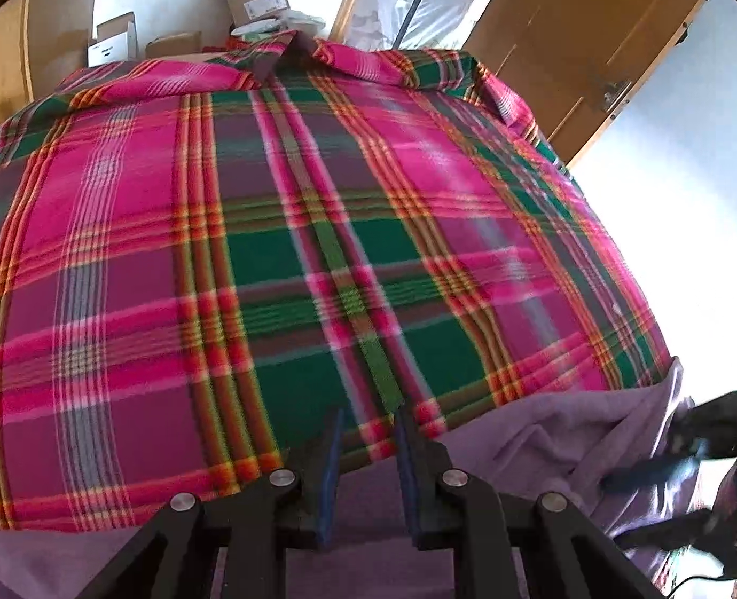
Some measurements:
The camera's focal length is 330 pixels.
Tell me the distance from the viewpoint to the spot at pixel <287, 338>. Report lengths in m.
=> roughly 0.148 m
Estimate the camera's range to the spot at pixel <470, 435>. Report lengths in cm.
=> roughly 13.6 cm
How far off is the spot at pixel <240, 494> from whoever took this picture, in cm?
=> roughly 6.9 cm
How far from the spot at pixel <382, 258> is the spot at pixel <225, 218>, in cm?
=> roughly 9.4 cm
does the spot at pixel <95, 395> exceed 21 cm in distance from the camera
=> no
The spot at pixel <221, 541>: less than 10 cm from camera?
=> yes
